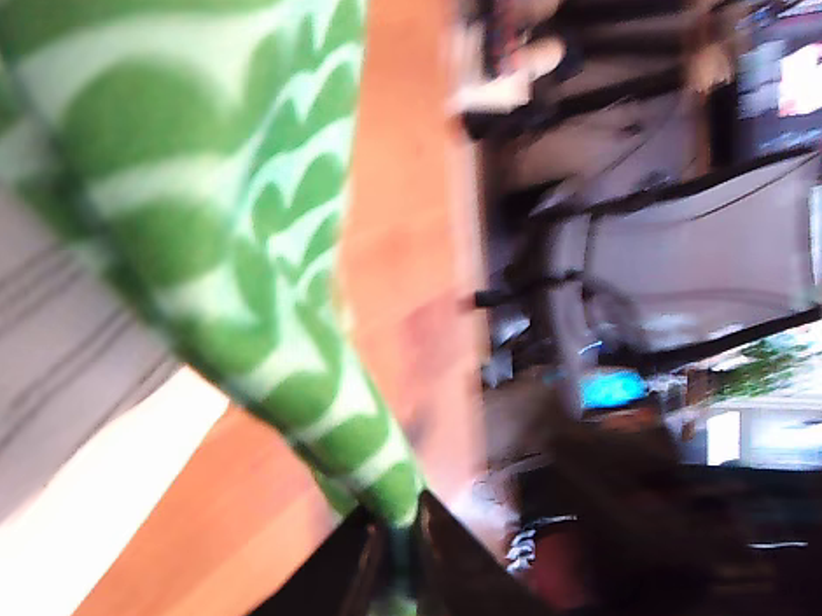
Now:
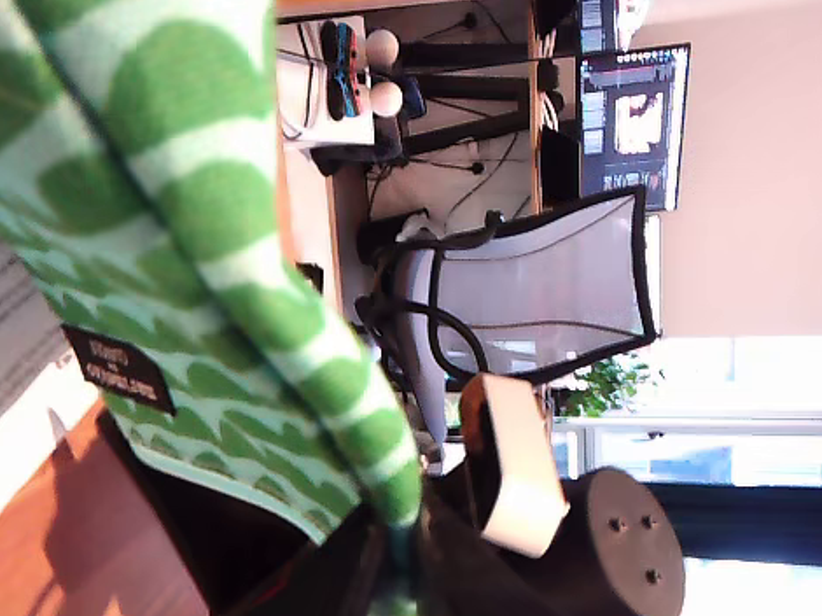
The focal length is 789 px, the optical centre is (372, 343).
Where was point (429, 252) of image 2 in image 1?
[584, 218]
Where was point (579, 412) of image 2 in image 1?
[740, 390]
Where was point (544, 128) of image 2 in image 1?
[714, 81]
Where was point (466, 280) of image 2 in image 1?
[621, 247]
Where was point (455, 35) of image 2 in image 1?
out of view
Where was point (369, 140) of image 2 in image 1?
[523, 102]
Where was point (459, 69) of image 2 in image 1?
[620, 21]
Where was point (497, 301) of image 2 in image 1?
[654, 270]
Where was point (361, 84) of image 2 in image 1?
[518, 41]
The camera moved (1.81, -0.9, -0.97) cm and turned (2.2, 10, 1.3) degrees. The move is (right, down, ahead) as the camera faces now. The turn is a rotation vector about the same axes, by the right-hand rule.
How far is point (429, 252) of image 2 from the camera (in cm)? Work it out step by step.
Same point in image 1: (584, 218)
Lens distortion: small
Without the rotation = (584, 218) rotated by (-2.2, -10, -1.3) degrees = (438, 249)
Parallax in x = 438 - 429 = 9 px, too small to triangulate
Depth by eye ~ 215.6 cm
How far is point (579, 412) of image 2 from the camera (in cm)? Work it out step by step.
Same point in image 1: (740, 390)
Lens distortion: small
Without the rotation = (740, 390) rotated by (-2.2, -10, -1.3) degrees = (585, 410)
Parallax in x = 585 - 579 = 6 px, too small to triangulate
Depth by eye ~ 405.7 cm
